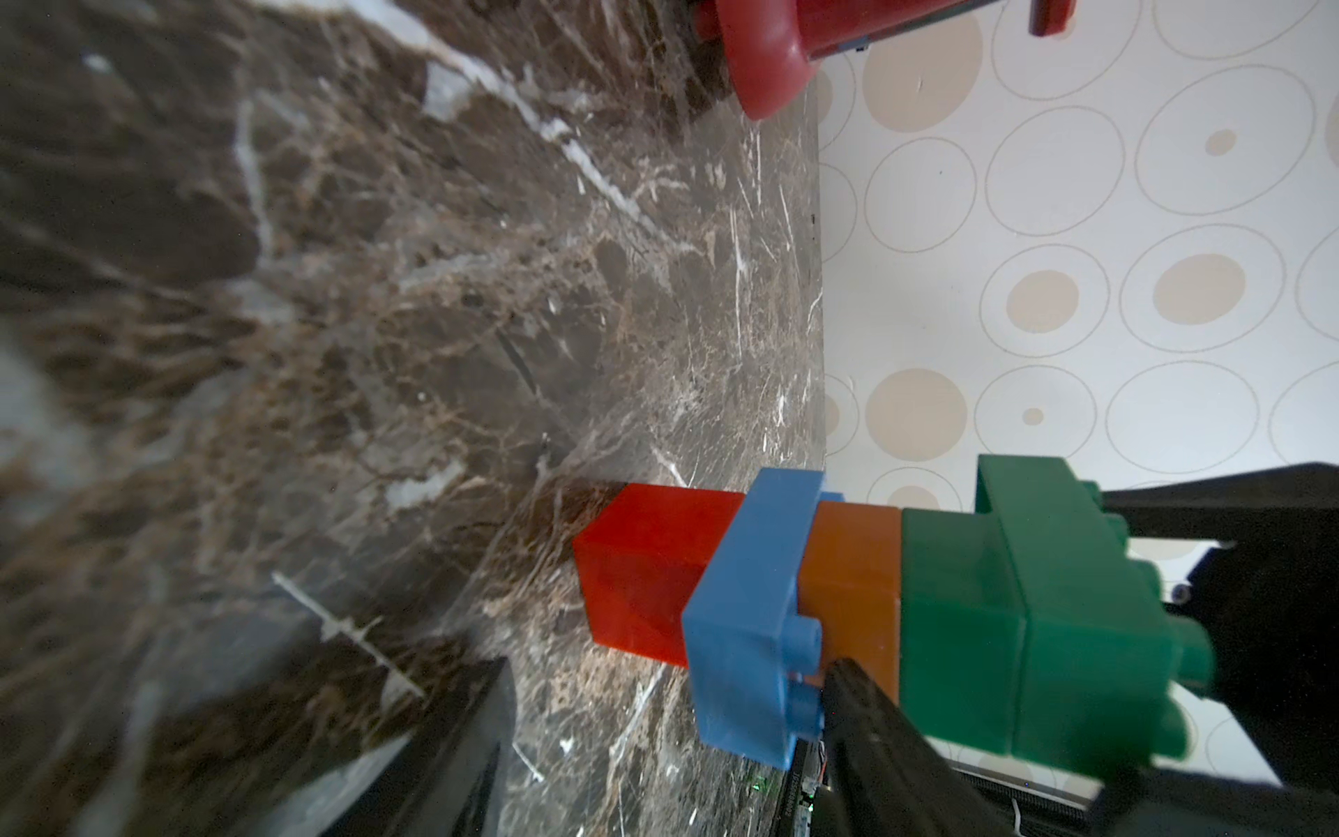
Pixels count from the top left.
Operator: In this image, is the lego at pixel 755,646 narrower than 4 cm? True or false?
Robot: true
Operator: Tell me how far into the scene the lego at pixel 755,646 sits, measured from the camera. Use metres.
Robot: 0.085 m
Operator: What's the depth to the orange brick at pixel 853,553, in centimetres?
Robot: 10.1 cm
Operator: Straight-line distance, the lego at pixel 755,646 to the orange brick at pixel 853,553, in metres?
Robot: 0.031 m
